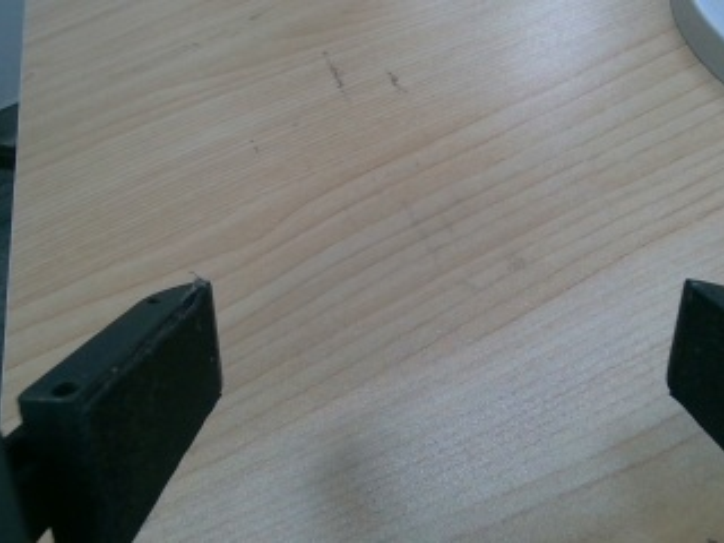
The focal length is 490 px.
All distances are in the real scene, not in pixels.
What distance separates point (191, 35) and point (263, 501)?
23.4cm

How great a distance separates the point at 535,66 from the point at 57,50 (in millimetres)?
258

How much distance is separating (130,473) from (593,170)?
152 mm

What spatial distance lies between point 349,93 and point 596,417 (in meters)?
0.154

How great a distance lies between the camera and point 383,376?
138 mm

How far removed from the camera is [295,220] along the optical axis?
17.6 cm

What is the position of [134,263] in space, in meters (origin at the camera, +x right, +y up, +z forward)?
(-0.082, 0.003, 0.183)

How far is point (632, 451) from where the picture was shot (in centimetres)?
11.3

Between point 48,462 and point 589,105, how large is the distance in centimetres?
18.4

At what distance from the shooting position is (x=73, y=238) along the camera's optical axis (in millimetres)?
198

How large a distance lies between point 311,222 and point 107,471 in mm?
118

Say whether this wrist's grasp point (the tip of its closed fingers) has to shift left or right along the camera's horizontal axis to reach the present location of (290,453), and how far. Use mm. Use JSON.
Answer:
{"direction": "left", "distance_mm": 35}

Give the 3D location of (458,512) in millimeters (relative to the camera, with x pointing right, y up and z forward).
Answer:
(23, -58, 116)

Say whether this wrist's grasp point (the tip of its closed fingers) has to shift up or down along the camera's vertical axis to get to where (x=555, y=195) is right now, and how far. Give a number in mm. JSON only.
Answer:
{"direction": "up", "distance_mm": 32}

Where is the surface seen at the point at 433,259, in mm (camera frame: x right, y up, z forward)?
(23, 4, 154)

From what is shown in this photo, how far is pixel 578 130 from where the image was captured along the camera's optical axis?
0.550 feet

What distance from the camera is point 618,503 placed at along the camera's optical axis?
4.26 inches

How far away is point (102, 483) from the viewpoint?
0.210 ft

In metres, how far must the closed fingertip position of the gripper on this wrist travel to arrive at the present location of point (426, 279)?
0.039

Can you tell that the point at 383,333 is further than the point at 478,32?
No

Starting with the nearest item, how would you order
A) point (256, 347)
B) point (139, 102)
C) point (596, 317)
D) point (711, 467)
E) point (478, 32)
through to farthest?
point (711, 467)
point (596, 317)
point (256, 347)
point (478, 32)
point (139, 102)

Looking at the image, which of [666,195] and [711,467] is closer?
[711,467]

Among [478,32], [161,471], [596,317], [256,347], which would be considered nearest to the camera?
[161,471]

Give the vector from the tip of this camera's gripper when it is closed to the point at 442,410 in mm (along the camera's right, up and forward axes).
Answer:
(5, -29, 17)

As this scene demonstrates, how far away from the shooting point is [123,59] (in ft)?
0.858

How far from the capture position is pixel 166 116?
0.743 feet

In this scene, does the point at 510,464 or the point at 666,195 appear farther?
the point at 666,195
